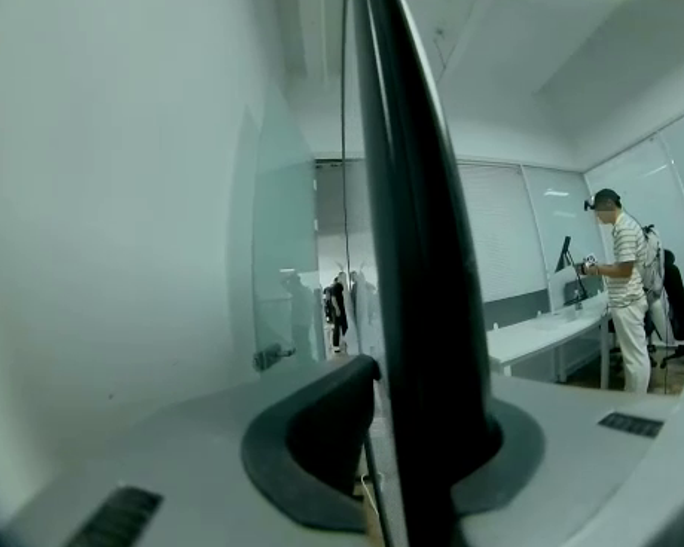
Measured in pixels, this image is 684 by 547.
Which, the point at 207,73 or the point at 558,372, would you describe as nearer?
the point at 207,73

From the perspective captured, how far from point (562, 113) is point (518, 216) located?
2015mm

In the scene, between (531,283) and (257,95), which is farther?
(531,283)

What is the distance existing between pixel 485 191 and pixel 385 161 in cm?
225.5

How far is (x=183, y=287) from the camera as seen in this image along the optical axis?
2.160 feet

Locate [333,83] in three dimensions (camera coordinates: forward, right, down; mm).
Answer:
(1800, -167, -1864)

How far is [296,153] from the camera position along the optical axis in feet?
4.305

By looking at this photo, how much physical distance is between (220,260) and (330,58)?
2.188 meters

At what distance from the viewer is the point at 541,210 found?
5.573 ft

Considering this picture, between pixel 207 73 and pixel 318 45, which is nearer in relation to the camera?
pixel 207 73

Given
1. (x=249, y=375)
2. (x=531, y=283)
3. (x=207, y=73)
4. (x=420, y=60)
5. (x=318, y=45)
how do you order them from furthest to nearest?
1. (x=531, y=283)
2. (x=318, y=45)
3. (x=249, y=375)
4. (x=207, y=73)
5. (x=420, y=60)

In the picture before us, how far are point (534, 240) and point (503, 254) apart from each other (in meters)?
0.453

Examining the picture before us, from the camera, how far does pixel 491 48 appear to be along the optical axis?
1.332 metres

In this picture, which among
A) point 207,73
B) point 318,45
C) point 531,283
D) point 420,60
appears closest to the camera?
point 420,60

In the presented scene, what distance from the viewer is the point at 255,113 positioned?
1143 millimetres

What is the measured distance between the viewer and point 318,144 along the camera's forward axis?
5.826 feet

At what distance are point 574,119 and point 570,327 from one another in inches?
110.99

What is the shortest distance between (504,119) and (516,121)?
0.635 feet

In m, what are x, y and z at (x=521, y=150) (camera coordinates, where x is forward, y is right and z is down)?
(1.722, 1.918, -1.328)

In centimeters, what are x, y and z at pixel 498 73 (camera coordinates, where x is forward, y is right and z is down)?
(162.1, 177.6, -240.1)

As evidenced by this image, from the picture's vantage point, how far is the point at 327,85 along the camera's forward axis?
1798mm

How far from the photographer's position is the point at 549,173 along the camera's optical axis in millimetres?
1713

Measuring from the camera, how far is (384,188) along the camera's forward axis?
65 mm
